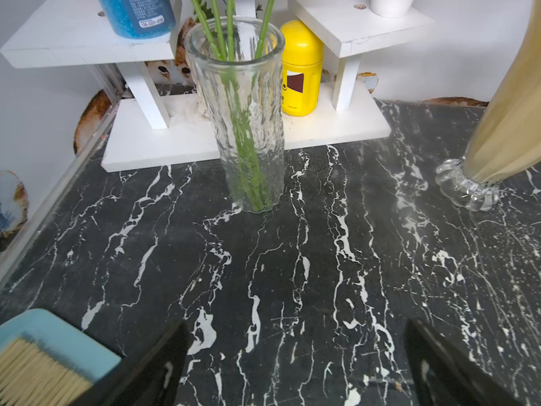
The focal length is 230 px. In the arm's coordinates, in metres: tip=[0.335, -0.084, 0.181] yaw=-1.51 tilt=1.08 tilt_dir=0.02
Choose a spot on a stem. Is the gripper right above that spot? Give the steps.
Stem: pixel (265, 22)
Going straight down, the gripper lands at: (287, 354)
Error right in the image ≈ -0.027 m
Error up in the image ≈ 0.200 m
Image right, in the arm's axes = (cos(yaw), sin(yaw)) = (cos(-1.51), sin(-1.51)) = (0.061, -0.998)
Image up, in the arm's axes = (-sin(yaw), cos(yaw)) = (0.998, 0.061)
Move = error right × image right + error up × image up = -0.027 × (0.061, -0.998) + 0.200 × (0.998, 0.061) = (0.198, 0.039) m
Goal = tip + move = (0.335, -0.084) + (0.198, 0.039) = (0.533, -0.045) m
Distance to move = √(0.198² + 0.039²) = 0.202 m
Lined up (within 0.02 m)? 0.202 ≥ 0.02, so no
